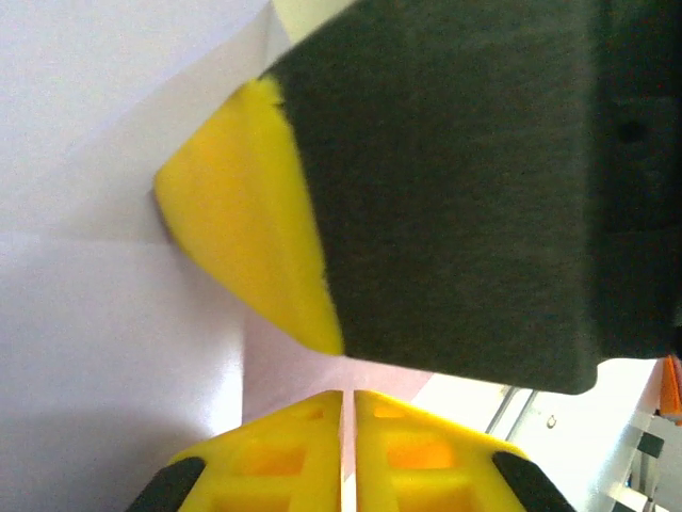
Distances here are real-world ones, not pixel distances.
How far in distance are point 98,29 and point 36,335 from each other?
49 millimetres

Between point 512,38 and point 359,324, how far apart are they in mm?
35

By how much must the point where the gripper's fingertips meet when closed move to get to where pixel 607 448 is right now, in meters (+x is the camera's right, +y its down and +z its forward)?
(0.288, 0.175, 0.358)

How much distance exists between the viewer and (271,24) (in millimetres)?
82

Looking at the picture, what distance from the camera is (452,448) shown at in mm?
66

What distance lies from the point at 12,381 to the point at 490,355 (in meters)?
0.072

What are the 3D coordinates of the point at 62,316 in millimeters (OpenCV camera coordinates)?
(-46, 10, 68)

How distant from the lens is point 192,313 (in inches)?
3.31

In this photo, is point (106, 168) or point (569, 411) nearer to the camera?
point (106, 168)

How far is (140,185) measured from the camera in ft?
0.237

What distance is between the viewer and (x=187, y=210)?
6.4cm

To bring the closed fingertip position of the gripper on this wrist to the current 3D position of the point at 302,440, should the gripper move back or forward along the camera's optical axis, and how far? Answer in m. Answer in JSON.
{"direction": "back", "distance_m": 0.023}

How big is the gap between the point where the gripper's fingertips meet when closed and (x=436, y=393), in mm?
79

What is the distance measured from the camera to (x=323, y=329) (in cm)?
5.3

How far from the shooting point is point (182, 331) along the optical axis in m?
0.084

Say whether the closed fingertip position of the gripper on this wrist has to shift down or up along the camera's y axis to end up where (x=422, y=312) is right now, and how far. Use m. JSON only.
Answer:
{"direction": "up", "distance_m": 0.028}

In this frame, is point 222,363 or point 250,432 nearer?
point 250,432

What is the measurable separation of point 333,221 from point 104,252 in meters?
0.046

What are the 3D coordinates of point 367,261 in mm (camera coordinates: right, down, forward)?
(3, 1, 49)

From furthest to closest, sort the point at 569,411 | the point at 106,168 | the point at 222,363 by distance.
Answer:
1. the point at 569,411
2. the point at 222,363
3. the point at 106,168

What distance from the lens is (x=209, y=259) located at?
0.066m

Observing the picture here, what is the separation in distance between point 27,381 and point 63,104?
0.145 ft

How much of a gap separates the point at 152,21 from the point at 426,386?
0.138 meters

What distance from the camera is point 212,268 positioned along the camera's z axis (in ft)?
0.216

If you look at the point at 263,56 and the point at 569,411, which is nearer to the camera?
the point at 263,56

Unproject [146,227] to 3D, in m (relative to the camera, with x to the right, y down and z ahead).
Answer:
(-0.035, -0.005, 0.074)

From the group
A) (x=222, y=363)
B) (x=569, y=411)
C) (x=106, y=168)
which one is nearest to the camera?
(x=106, y=168)
